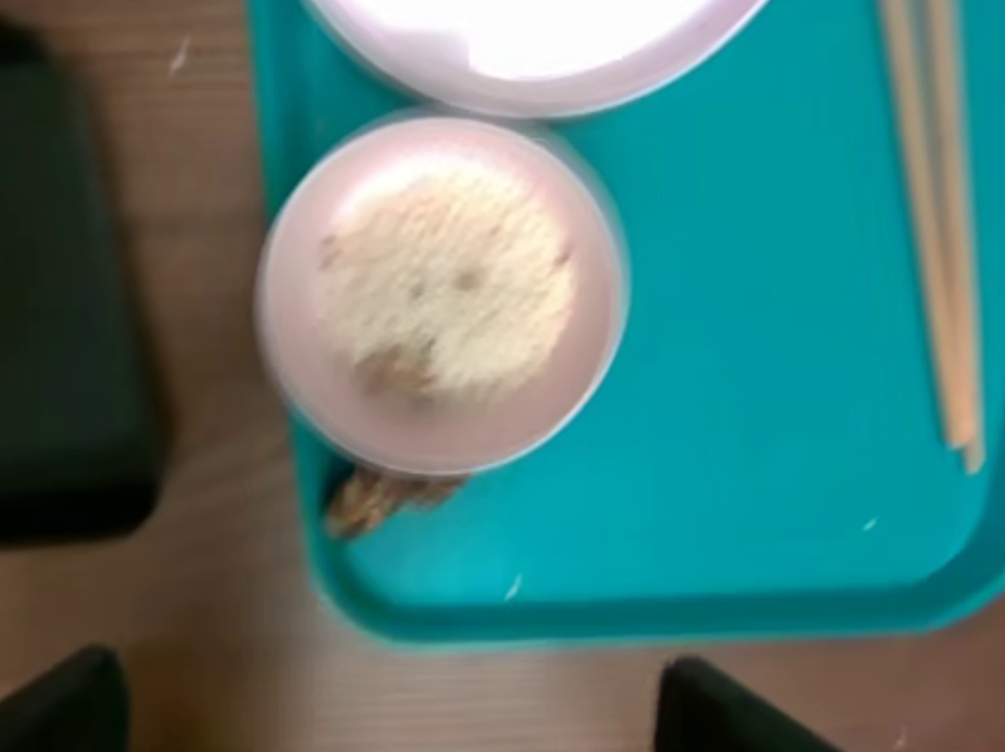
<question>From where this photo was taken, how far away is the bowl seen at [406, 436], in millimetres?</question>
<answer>Looks like 286 mm.</answer>
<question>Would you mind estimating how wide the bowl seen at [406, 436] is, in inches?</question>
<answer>Probably around 4.9 in.</answer>
